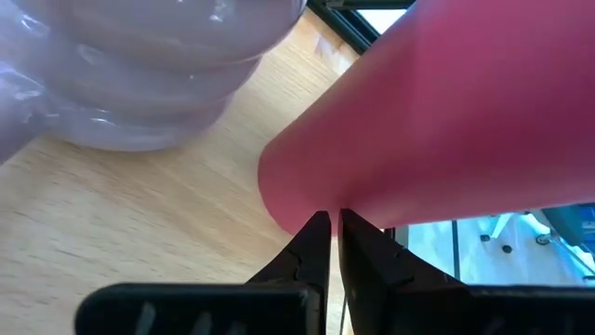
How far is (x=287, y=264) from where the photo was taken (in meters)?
0.065

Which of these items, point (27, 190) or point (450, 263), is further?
point (450, 263)

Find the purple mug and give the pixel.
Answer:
(140,74)

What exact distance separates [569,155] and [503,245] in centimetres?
326.3

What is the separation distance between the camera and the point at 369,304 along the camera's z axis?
0.218 feet

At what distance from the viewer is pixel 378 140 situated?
97 mm

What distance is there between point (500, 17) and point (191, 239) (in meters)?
0.121

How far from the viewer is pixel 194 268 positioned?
0.386ft

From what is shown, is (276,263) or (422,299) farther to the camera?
(276,263)

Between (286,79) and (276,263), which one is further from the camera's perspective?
(286,79)

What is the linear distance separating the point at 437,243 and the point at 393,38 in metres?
2.214

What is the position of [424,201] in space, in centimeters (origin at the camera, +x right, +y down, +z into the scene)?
(4.0, 1.0, 9.7)

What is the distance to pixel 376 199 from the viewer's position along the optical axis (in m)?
0.107

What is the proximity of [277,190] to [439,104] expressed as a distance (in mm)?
79

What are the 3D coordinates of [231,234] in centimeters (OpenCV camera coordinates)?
(-3.0, 2.8, 13.2)

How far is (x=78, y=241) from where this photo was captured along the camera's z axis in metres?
0.098

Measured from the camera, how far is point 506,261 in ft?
8.606

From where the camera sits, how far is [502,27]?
0.067 meters
